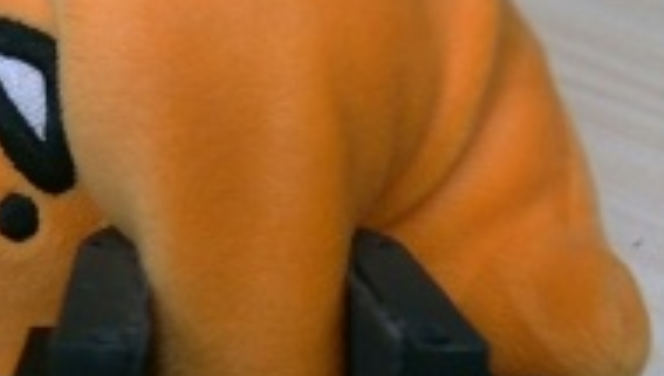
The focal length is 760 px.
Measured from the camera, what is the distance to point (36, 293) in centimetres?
9.9

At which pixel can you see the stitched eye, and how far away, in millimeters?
[12, 114], 98 millimeters

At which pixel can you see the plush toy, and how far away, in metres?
(251, 166), 0.090 metres

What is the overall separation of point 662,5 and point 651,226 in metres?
0.074

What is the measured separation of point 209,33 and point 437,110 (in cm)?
4.1

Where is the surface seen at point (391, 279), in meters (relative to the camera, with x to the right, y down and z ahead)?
(0.006, 0.011, 0.091)

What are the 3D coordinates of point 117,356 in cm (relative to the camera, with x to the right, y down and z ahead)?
(-2.0, 1.6, 6.9)

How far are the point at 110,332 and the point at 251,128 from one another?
3.1cm

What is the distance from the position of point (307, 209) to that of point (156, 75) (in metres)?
0.024

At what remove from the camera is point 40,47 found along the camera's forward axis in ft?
0.320

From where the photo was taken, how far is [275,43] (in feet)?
0.307

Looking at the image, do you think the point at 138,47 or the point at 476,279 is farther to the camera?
the point at 476,279

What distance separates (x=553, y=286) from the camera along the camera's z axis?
0.117m

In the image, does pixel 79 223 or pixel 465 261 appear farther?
pixel 465 261

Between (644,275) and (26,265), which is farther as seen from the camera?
(644,275)

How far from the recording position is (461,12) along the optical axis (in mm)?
126

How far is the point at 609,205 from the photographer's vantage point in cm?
21.1

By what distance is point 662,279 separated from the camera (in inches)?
7.95

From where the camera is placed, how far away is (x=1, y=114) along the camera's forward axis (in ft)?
0.320
